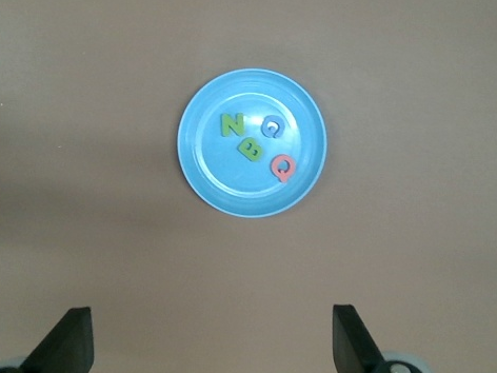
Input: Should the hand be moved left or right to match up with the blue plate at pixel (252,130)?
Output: Right!
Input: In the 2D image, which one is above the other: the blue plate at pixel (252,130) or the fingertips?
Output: The blue plate at pixel (252,130).
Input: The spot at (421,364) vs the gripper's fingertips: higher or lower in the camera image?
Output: Lower.
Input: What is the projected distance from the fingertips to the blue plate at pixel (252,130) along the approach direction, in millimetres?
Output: 405 millimetres.
